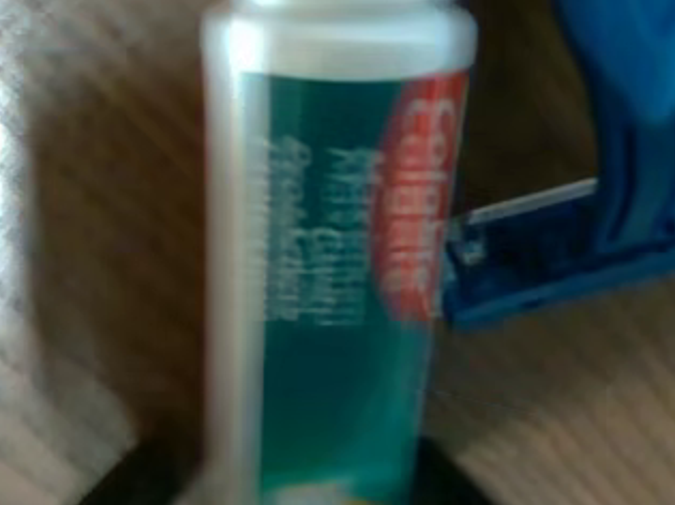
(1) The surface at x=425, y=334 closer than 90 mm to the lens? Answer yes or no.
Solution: yes
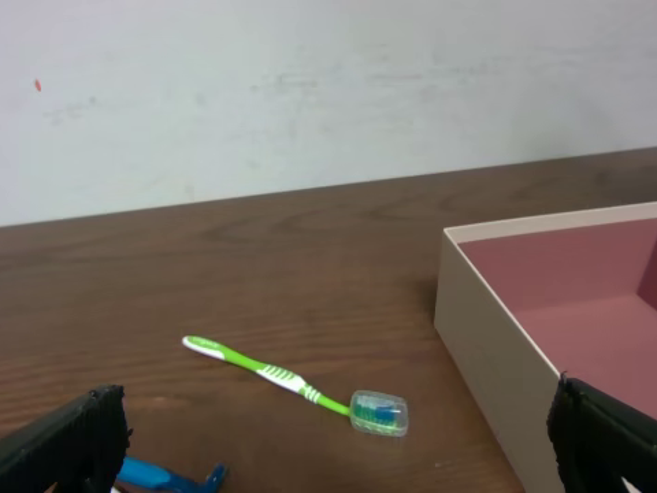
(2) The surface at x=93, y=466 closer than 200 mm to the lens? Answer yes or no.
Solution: yes
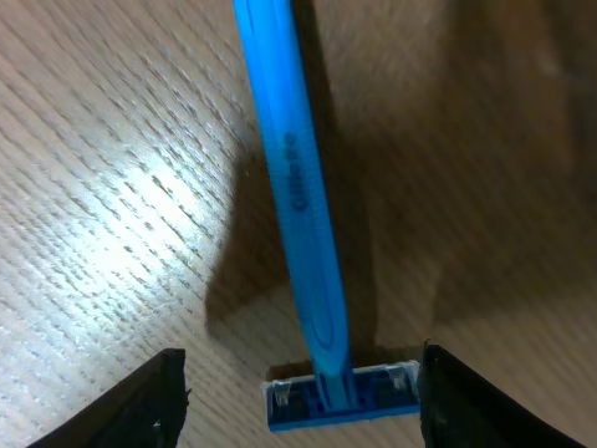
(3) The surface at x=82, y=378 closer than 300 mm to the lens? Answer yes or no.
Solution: yes
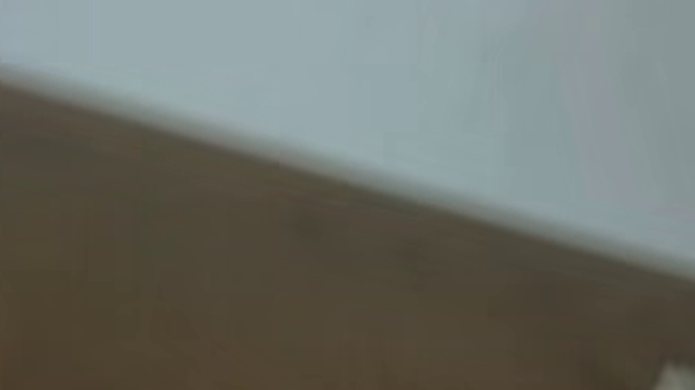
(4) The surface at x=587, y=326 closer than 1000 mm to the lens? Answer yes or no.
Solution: yes
